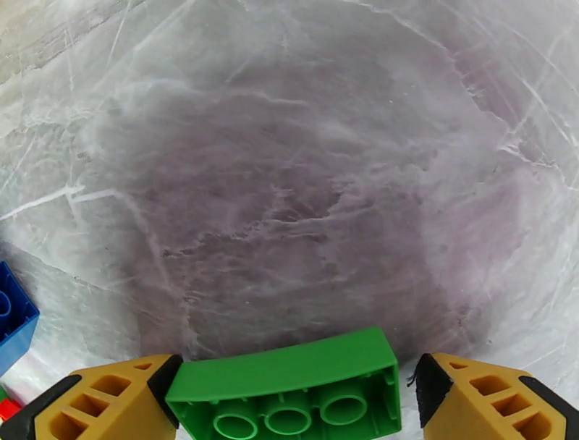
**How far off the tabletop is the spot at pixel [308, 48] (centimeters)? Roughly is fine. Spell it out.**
Zero centimetres.

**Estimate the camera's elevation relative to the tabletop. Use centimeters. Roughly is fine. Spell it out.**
Eight centimetres.

